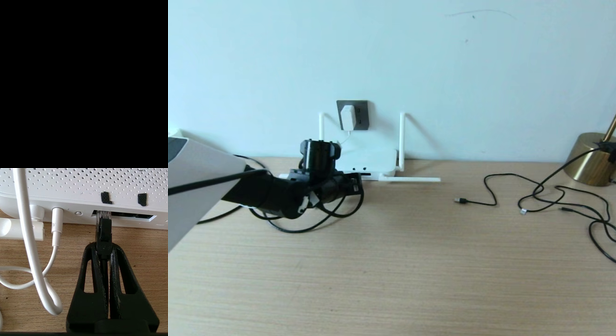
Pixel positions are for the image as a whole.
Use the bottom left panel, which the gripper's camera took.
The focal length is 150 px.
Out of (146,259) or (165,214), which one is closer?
(165,214)

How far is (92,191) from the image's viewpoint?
0.116m

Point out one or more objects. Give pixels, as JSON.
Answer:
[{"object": "thick black ethernet cable", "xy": [104, 233]}]

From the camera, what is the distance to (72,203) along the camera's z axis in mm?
114

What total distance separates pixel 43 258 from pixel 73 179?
7.1 centimetres

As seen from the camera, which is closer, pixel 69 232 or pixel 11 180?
pixel 11 180

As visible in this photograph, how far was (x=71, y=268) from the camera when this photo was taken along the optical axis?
5.46 inches

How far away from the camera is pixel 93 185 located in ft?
0.385

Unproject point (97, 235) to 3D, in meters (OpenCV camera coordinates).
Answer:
(0.010, -0.013, 0.117)

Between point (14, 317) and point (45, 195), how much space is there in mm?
99

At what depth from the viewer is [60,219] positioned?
0.117 metres

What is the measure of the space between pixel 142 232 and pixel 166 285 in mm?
60

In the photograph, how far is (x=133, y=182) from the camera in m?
0.122

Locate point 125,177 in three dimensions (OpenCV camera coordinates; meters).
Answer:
(0.034, -0.061, 0.121)

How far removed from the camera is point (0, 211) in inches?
5.64

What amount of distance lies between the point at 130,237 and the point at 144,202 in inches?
1.78

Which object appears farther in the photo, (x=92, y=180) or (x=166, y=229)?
(x=166, y=229)

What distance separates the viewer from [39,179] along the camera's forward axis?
0.368 feet
